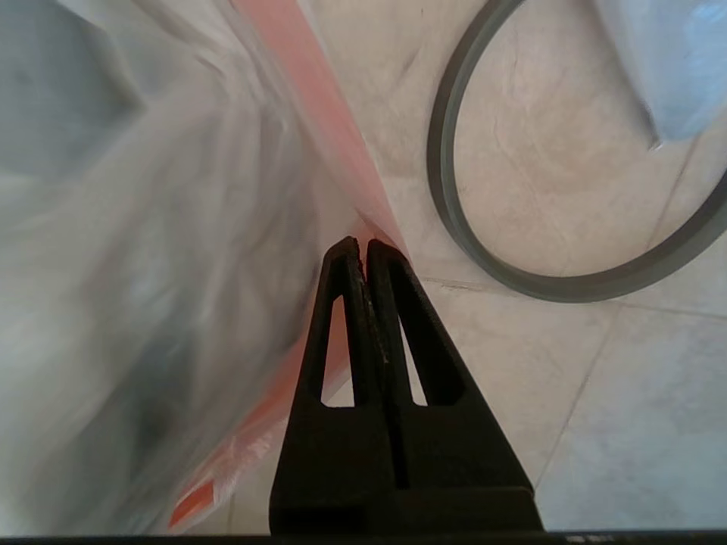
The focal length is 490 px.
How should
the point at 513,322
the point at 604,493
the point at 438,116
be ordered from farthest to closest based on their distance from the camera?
the point at 604,493 > the point at 513,322 > the point at 438,116

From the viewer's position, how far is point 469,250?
0.38 meters

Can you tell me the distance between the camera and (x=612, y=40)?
0.31m

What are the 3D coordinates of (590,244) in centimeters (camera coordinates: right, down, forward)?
(17.9, -2.3, 39.8)

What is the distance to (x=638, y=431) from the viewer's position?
492 mm

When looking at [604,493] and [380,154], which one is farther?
[604,493]

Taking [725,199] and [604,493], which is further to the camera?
[604,493]

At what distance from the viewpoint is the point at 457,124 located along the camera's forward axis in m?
0.34

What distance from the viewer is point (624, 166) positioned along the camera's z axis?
37.6 centimetres

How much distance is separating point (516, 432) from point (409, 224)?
0.788 ft

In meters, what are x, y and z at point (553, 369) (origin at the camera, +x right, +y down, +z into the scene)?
(0.168, 0.086, 0.444)

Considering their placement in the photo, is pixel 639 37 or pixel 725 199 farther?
pixel 725 199

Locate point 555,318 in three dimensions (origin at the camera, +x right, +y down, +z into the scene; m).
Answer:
(0.160, 0.038, 0.421)

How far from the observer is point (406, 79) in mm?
324

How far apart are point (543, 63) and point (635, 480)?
0.43 meters

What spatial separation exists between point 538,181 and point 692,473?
38.4cm

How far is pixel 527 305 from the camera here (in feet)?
1.35

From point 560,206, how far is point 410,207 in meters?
0.12

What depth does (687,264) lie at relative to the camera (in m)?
0.42

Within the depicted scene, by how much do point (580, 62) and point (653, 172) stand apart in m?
0.11

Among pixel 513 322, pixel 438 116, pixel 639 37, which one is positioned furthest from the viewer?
pixel 513 322

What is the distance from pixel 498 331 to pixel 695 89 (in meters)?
0.21

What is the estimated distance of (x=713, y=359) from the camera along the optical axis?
46.8cm
